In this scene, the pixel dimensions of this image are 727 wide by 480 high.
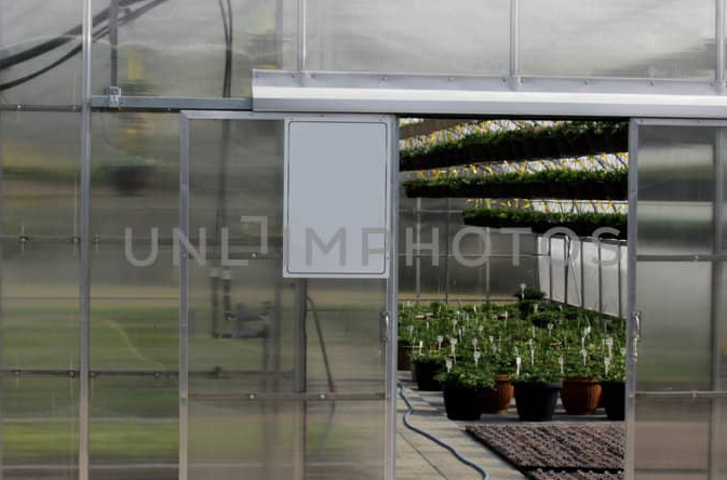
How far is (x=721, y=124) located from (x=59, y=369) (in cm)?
492

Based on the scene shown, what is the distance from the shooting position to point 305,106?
9511 mm

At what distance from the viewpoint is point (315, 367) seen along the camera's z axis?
963 cm

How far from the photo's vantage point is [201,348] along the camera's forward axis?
957 centimetres

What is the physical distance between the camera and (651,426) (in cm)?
996

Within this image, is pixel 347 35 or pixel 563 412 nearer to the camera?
pixel 347 35

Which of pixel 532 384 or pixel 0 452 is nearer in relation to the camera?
pixel 0 452

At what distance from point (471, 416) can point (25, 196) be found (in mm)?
7831

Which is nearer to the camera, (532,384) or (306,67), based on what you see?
(306,67)

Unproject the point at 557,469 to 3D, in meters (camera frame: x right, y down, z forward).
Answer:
(1.77, 2.09, 12.73)

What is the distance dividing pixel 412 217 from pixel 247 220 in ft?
63.7

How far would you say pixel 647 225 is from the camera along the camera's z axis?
9992 mm

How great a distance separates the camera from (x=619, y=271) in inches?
963

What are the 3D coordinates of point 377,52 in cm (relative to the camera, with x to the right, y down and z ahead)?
(10, -130, 973)

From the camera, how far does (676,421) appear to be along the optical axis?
9973mm

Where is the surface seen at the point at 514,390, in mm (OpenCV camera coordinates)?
(1838, 1831, 17006)

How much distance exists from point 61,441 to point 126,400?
520 mm

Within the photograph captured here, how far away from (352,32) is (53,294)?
272 cm

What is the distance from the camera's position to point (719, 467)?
9987 mm

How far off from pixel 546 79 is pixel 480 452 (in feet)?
16.9

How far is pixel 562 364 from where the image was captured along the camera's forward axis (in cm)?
1728
